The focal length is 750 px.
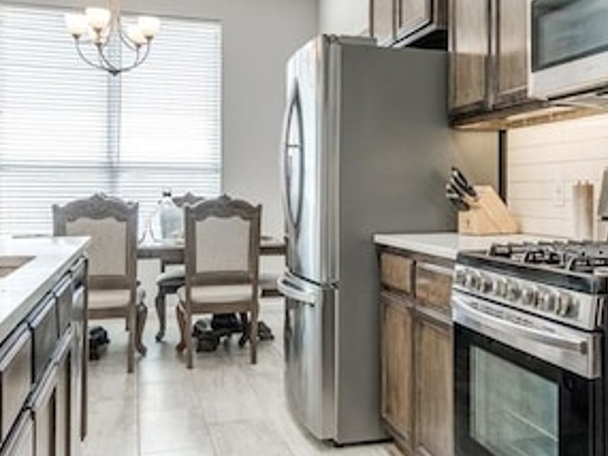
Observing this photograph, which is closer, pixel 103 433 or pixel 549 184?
pixel 549 184

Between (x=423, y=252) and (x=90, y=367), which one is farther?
(x=90, y=367)

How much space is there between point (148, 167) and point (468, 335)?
4.87 m

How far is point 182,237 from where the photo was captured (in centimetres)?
562

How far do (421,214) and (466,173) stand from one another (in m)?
0.30

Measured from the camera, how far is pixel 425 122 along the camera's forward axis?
3.33 m

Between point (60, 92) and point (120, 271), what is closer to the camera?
point (120, 271)

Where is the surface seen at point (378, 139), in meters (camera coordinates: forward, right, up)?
(3.28, 0.33, 0.39)

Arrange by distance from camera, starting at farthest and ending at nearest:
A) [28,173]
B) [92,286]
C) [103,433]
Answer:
[28,173] > [92,286] > [103,433]

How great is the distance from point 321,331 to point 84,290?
3.17 ft

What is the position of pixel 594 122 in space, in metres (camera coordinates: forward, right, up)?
(2.73, 1.10, 0.40)

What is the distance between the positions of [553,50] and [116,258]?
3370 millimetres

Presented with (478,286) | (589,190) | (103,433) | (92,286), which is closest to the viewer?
(478,286)

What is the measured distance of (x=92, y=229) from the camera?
493 cm

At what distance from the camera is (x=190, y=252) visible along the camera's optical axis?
193 inches

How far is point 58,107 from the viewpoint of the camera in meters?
6.55

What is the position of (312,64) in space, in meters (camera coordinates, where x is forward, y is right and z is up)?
(3.37, 0.04, 0.73)

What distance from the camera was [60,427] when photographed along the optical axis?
88.7 inches

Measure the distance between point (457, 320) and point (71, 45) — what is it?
5188mm

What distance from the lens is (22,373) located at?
157 cm

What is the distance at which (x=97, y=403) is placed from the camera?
13.7 ft

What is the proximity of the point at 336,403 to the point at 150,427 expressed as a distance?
3.08 ft

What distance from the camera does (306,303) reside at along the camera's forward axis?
3.51 meters
